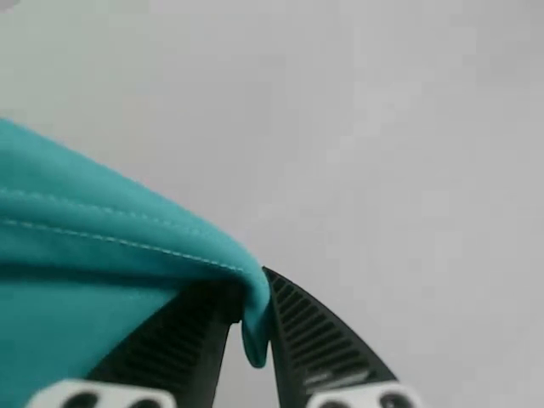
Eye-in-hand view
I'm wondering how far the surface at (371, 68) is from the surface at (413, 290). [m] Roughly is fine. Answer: 0.27 meters
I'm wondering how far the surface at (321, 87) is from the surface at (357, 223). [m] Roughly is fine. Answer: 0.17 meters
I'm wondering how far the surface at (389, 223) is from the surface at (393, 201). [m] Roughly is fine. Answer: 0.03 meters
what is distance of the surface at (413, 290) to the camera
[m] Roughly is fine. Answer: 0.44 meters
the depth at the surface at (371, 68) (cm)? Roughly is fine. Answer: 48 centimeters
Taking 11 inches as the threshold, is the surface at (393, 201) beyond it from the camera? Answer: Yes
